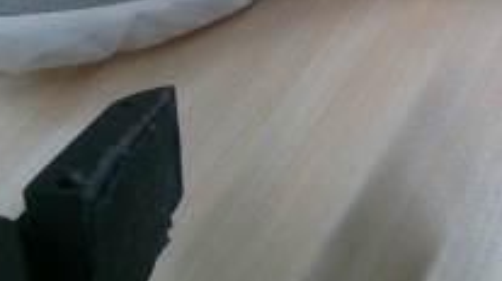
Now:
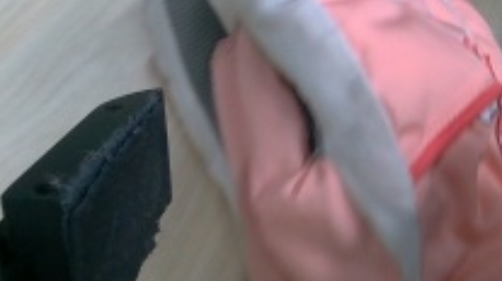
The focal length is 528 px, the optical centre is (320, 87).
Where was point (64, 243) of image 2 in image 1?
on the gripper
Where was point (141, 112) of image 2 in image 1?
on the gripper
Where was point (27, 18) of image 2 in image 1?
out of view
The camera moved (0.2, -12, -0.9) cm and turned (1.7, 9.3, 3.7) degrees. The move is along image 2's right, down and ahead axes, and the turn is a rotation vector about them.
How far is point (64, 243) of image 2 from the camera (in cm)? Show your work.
Same point in image 1: it moves with the camera, so can't triangulate
Depth ≈ 6.4 cm
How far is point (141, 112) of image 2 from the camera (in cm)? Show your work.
Same point in image 1: it moves with the camera, so can't triangulate
Depth ≈ 8.7 cm
